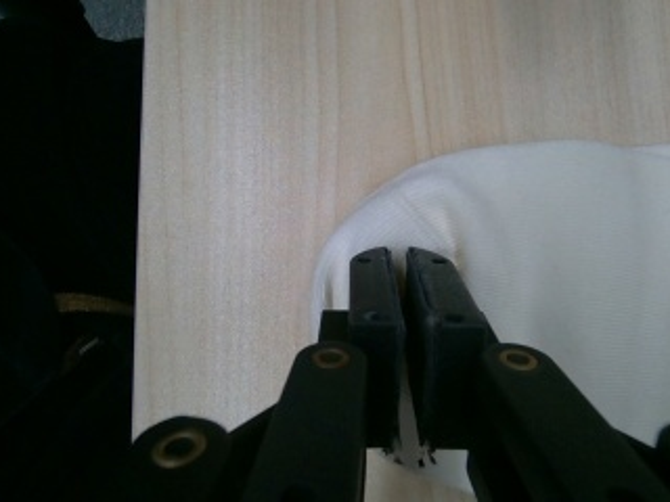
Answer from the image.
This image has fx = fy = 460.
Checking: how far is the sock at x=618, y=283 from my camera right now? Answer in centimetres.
11.4 centimetres.

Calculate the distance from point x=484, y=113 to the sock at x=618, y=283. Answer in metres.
Somewhere around 0.058 metres.

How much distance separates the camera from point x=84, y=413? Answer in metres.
I'd say 0.228 metres.

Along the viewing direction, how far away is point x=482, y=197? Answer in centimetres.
Roughly 12.1 centimetres from the viewpoint.

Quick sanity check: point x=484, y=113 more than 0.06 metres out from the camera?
Yes.

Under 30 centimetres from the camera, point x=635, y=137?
Yes.

